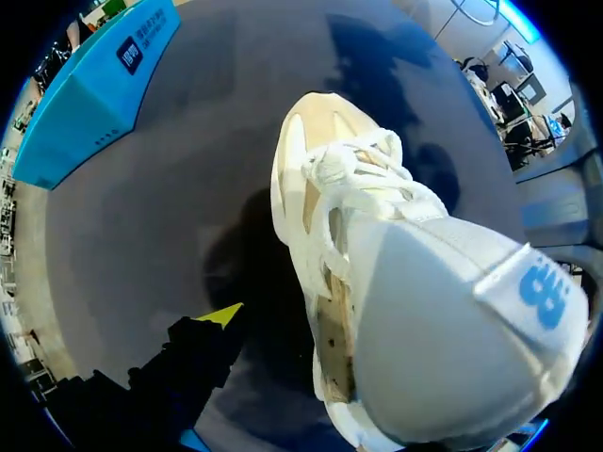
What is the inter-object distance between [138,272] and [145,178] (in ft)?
0.333

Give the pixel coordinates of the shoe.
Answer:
(326, 187)

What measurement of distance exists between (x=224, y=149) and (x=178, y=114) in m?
0.091

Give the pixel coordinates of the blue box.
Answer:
[89,95]

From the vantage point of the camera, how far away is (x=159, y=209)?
6.43 inches

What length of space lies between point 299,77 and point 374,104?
0.096 meters

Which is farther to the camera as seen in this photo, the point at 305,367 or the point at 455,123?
the point at 455,123

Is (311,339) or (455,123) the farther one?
(455,123)

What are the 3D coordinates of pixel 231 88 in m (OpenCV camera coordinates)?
(-0.080, -0.166, 0.180)

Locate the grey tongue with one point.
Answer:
(443,339)

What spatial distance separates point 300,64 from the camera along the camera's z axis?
19.0cm

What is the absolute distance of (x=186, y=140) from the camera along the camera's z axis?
0.171 meters

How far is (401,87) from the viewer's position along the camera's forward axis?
19.9 centimetres

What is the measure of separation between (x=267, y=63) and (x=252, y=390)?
383 mm

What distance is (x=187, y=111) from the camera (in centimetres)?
17.4

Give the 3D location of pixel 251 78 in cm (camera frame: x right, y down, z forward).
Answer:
(-5.9, -18.3, 18.3)

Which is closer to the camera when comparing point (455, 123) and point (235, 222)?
point (235, 222)

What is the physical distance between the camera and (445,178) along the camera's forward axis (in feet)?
0.620

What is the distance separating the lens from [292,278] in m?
0.167

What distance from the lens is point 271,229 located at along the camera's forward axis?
0.557 feet
